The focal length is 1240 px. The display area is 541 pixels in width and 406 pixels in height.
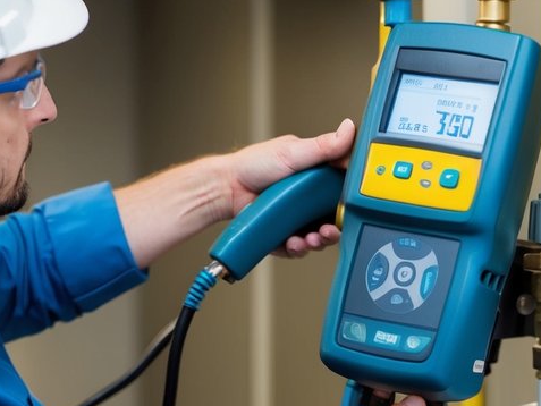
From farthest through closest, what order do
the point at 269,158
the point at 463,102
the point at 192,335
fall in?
1. the point at 192,335
2. the point at 269,158
3. the point at 463,102

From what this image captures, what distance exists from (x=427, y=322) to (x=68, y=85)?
2464 mm

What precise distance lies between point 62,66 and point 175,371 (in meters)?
2.29

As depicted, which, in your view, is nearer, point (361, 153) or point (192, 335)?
point (361, 153)

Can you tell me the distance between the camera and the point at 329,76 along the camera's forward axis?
1612 millimetres

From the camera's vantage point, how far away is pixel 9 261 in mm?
1156

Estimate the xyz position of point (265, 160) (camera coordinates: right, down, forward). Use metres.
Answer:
(0.00, -0.04, 1.13)

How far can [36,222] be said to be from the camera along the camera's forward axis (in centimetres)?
118

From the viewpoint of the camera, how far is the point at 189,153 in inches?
102

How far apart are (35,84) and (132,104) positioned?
2.37 meters

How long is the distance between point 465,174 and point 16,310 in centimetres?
51

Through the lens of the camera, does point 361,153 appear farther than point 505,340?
No

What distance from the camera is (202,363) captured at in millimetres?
2377

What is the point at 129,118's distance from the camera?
10.6 ft

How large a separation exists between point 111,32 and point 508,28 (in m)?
2.33

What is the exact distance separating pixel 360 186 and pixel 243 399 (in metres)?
1.27

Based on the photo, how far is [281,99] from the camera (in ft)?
6.07

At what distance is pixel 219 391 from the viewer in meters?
2.27

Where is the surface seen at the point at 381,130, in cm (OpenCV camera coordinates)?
(8, -5, 89)

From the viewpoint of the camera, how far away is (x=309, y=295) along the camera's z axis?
5.58ft

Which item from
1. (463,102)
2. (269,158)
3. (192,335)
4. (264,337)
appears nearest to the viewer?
(463,102)

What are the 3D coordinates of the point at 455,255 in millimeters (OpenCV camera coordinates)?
(125, 36, 837)
